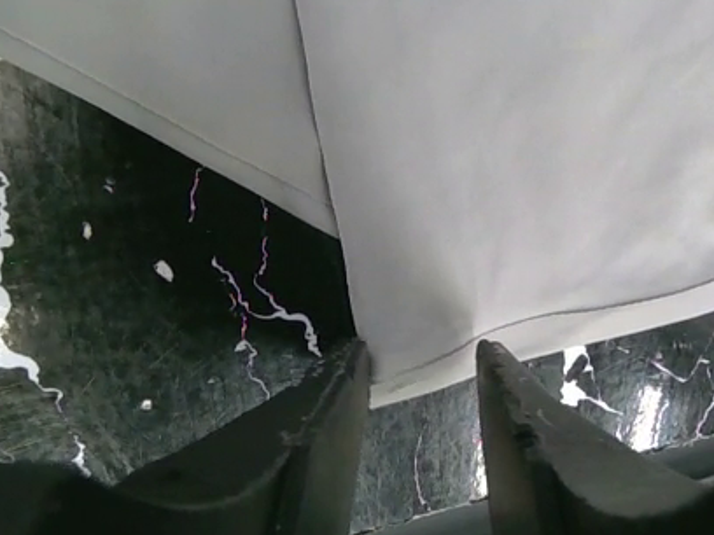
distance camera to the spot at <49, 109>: 11.5 cm
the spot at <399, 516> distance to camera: 17.9 cm
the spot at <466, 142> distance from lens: 13.8 cm
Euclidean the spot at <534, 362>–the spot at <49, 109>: 12.1 cm
